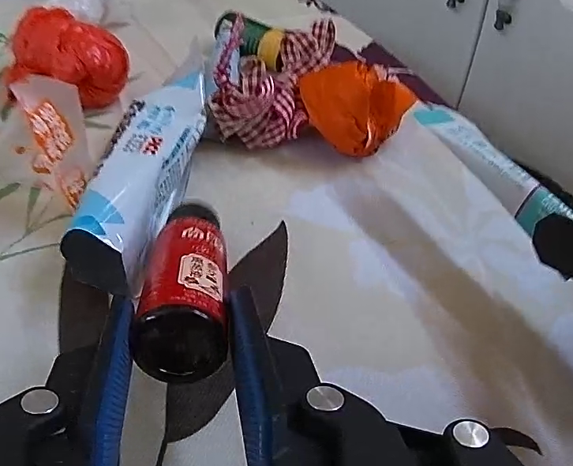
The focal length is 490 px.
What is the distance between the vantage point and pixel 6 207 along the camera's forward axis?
6.74 inches

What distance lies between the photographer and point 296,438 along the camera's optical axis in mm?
77

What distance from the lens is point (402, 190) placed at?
0.209 meters

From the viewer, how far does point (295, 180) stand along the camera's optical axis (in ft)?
0.670

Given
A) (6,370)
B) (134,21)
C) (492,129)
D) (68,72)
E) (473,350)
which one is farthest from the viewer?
(492,129)

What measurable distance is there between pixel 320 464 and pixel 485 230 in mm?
154

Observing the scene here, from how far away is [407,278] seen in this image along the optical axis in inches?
6.90

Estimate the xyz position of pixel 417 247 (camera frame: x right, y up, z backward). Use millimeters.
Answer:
(52, -6, -187)

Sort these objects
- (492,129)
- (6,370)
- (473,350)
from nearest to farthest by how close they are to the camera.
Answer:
(6,370)
(473,350)
(492,129)

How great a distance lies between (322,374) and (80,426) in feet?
0.283

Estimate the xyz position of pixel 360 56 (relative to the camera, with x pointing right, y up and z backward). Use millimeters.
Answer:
(51, 111, -296)

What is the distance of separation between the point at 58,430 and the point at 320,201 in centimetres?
14.4

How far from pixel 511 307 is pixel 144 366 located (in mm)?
136

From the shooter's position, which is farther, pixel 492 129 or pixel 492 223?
pixel 492 129

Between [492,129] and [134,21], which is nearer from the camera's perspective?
[134,21]

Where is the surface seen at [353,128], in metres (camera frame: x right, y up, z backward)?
(0.029, 0.043, -0.199)

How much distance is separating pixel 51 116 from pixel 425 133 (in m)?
0.180

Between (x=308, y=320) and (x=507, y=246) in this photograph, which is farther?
(x=507, y=246)

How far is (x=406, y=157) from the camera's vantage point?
226 mm

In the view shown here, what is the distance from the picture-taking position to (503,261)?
187mm

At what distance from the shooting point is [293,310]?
0.160m

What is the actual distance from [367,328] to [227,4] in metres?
0.285

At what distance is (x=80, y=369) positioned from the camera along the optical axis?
0.283 ft
